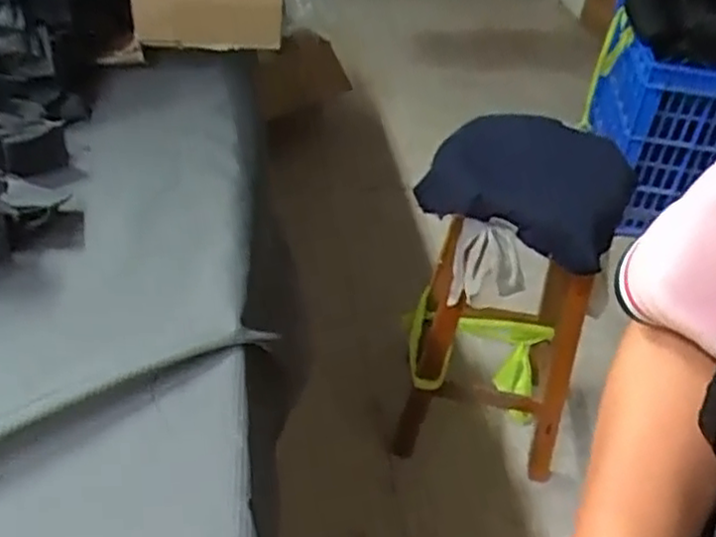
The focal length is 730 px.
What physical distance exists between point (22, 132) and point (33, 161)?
0.096 feet

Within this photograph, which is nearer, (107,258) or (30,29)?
(107,258)

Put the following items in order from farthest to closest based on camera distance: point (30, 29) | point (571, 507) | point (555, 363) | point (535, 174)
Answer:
point (571, 507) → point (555, 363) → point (535, 174) → point (30, 29)

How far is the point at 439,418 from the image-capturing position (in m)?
1.343

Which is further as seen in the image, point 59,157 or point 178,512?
point 59,157

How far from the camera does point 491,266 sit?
105.3 centimetres

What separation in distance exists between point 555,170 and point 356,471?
2.205 ft

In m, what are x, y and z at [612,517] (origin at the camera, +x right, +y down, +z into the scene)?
(0.100, 0.098, 0.284)

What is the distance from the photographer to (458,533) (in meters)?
1.330

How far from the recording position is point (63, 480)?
389 mm

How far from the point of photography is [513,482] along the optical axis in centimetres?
136.8

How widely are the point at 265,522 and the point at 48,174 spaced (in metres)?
0.835

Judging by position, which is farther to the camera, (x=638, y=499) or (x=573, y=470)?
(x=573, y=470)

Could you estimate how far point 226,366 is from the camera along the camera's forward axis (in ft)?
1.498

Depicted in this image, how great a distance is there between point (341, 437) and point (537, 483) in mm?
384

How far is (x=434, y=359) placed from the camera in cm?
119.7

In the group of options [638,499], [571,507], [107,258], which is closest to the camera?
[638,499]

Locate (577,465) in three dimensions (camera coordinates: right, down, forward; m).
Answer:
(0.413, 0.370, 1.364)

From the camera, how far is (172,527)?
14.99 inches

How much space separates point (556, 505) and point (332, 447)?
1.385 feet

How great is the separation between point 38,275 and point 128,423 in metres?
0.208

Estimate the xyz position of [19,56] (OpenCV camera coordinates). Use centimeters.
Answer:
(-34.5, -21.6, 73.8)

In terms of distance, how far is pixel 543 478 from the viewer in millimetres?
1367
